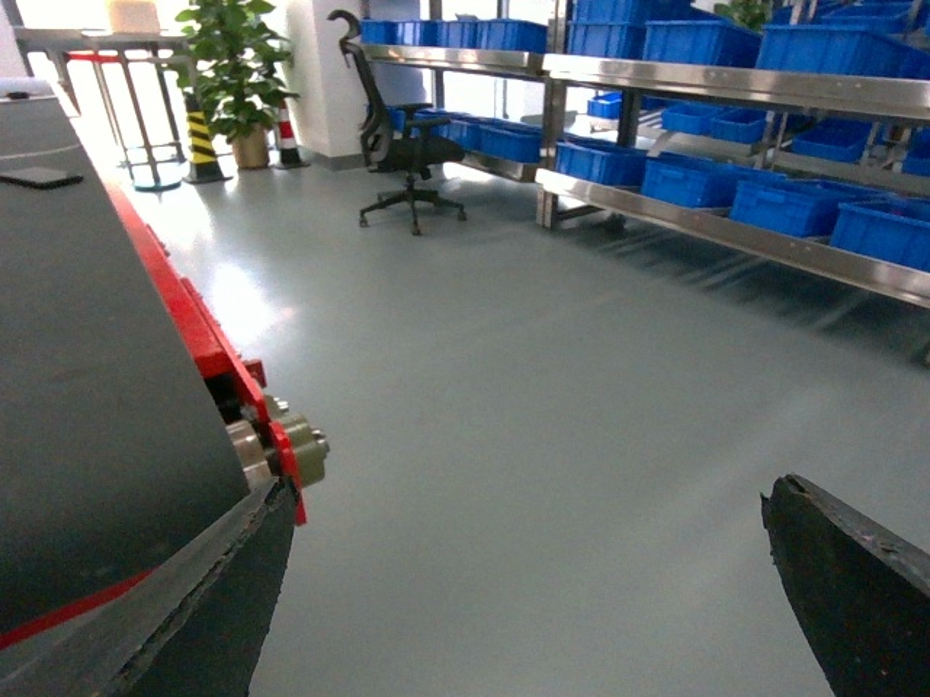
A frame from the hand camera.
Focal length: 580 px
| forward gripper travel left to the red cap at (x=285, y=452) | 11.4 inches |
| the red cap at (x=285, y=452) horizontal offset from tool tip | left by 6.5 inches |
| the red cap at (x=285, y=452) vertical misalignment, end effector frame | down by 9.1 inches |
